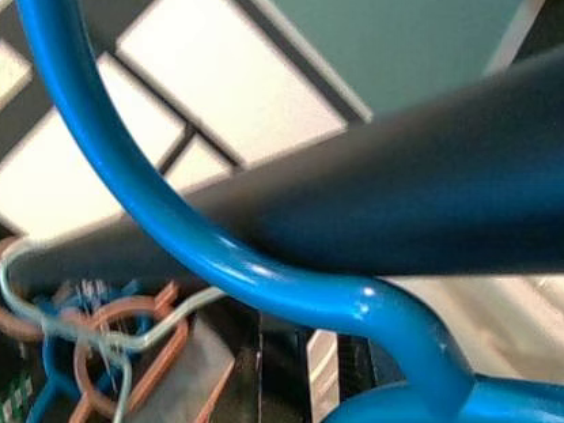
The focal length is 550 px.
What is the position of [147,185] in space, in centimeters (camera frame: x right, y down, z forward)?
(-1.7, -0.3, 6.8)

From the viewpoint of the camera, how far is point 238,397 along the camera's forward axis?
0.258ft

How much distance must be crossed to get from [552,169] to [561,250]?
1.1 centimetres

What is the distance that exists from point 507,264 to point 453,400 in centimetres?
2.0

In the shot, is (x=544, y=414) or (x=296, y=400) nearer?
(x=544, y=414)

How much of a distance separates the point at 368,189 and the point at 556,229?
0.02m

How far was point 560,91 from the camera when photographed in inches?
2.45

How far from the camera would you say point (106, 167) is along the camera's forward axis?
6.6cm

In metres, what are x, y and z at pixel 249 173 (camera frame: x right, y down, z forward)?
(-0.005, -0.006, 0.088)

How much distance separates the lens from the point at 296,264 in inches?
2.88

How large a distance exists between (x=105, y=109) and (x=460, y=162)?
4.3 cm

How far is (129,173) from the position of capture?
67 millimetres

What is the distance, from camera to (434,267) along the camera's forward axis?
0.07m

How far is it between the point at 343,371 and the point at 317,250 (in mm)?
24

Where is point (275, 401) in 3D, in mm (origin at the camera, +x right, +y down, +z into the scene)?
(-1, 27, 76)

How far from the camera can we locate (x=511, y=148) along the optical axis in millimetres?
63

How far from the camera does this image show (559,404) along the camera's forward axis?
5.6 cm

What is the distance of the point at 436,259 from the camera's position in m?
0.07
